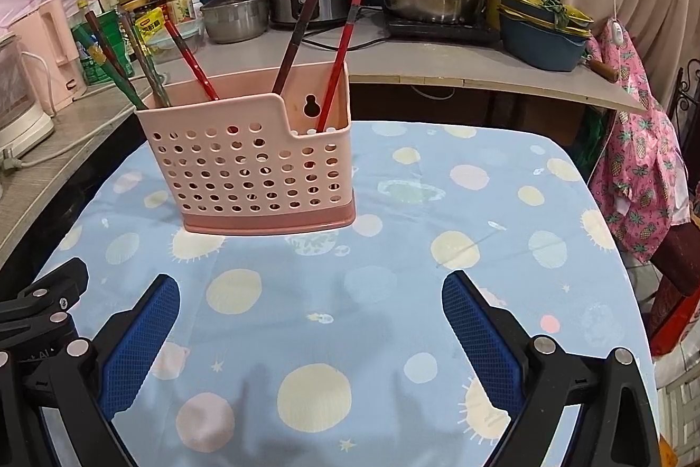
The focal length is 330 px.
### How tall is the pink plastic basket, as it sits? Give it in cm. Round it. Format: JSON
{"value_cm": 14}

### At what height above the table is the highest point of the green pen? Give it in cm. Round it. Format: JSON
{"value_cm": 22}

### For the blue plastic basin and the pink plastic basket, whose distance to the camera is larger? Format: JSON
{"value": "blue plastic basin"}

